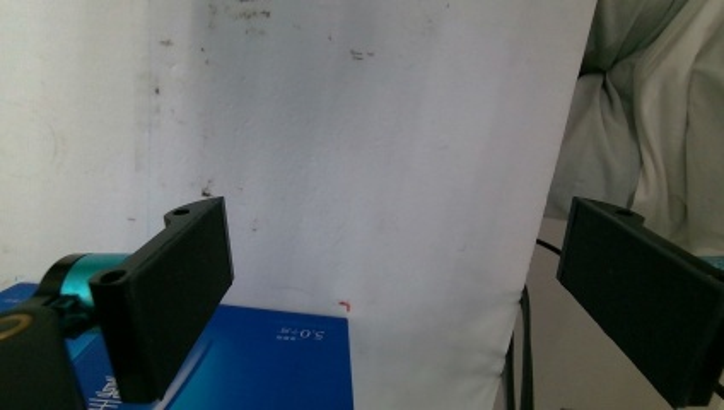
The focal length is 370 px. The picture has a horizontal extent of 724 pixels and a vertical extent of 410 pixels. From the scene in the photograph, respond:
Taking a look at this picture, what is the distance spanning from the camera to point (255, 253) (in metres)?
0.280

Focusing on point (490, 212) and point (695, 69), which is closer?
point (490, 212)

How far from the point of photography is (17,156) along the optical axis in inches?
9.87

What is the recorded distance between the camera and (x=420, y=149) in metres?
0.273

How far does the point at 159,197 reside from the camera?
0.869 ft

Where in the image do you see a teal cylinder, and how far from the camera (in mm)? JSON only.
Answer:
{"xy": [74, 275], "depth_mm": 71}

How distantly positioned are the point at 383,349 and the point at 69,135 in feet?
0.918

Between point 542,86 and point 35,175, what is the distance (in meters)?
0.364

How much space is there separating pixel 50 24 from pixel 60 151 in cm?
8.0

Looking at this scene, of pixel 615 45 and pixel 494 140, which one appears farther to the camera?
pixel 615 45

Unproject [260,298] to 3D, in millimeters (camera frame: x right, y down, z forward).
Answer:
(-79, 72, 288)

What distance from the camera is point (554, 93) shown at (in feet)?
0.892

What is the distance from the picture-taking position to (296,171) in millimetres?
269

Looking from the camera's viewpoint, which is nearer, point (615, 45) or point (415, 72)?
point (415, 72)

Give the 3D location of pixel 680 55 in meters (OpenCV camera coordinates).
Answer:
(0.304, -0.143, 0.352)

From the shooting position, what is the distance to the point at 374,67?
0.845 feet

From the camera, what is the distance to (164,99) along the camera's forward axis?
25.1cm
